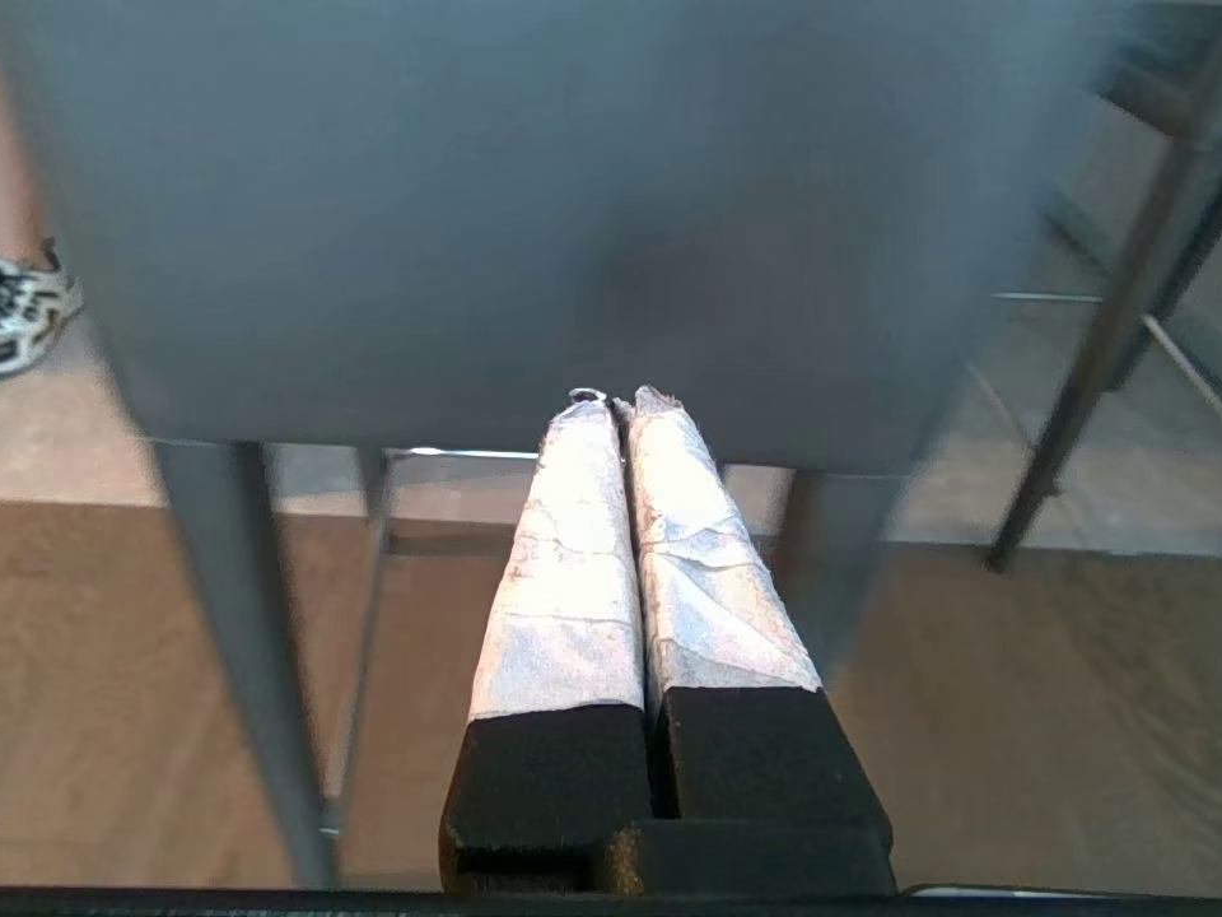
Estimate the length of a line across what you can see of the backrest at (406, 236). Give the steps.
Physical span ~ 35.2 cm
Edge pixels: (65, 236), (1024, 236)
Span in pixels = 1024 - 65 = 959 px
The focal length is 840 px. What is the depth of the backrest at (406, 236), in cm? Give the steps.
Depth = focal length * physical span / span in pixels = 840 * 35.2 / 959 = 30.8 cm
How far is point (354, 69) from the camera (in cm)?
26.8
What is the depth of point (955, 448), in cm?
122.3
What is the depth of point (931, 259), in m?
0.305
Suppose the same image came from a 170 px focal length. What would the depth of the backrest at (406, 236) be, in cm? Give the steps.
Depth = focal length * physical span / span in pixels = 170 * 35.2 / 959 = 6.2 cm
